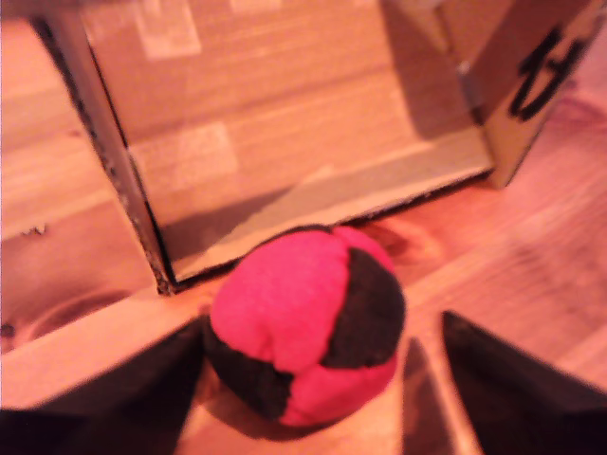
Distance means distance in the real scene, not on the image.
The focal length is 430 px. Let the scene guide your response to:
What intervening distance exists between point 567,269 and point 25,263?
206 mm

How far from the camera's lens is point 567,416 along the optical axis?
0.073 metres

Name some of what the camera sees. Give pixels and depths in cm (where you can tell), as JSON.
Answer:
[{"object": "dice tower", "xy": [285, 123]}, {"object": "footbag", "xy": [305, 321], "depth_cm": 10.2}, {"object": "tabletop", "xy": [531, 237], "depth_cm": 17.4}]

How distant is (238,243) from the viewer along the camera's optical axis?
0.512 ft

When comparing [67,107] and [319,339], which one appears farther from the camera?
[67,107]

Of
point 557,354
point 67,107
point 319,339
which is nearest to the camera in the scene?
point 319,339

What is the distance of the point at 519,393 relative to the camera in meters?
0.087

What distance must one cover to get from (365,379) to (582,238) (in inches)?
4.85

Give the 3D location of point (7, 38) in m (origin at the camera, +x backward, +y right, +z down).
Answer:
(-0.244, -0.171, -0.110)

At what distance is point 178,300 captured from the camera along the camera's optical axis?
154 mm

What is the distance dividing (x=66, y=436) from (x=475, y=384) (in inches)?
3.45

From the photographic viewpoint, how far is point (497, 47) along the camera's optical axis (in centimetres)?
15.8

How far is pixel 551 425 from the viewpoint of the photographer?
7.7 cm

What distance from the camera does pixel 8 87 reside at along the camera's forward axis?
0.718ft

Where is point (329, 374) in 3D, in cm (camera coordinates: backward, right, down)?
(-10.2, 0.6, 3.4)

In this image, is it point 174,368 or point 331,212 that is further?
point 331,212

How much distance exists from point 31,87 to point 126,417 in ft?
0.665

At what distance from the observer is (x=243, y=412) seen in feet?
0.435
